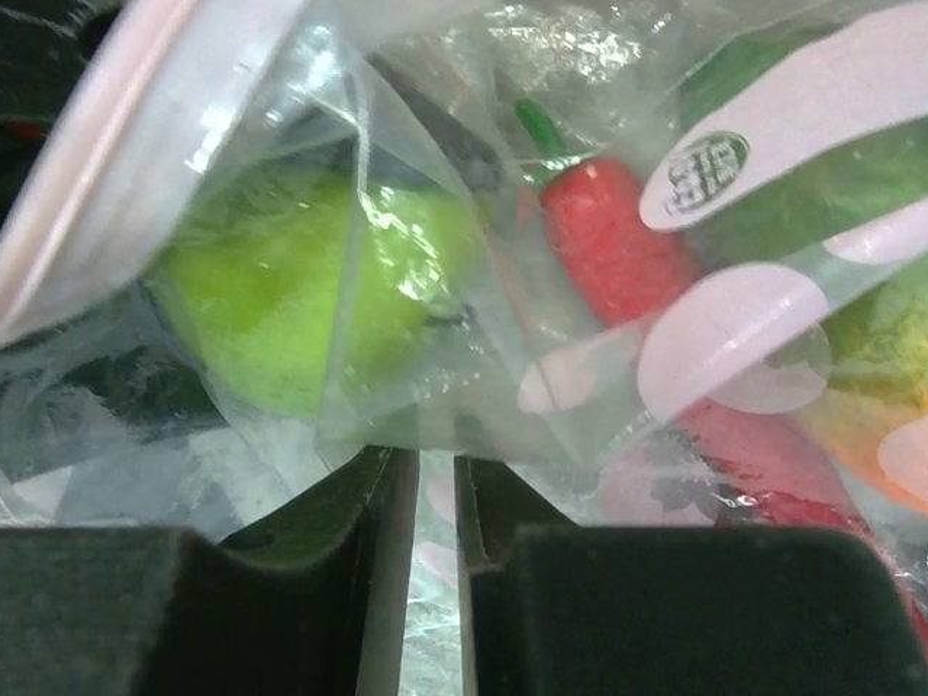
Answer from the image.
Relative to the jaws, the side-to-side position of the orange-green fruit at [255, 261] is 3.5 centimetres left.
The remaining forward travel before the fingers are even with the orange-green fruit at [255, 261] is 1.2 centimetres.
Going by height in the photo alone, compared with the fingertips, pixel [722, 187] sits higher.
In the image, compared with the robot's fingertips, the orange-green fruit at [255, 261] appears higher.
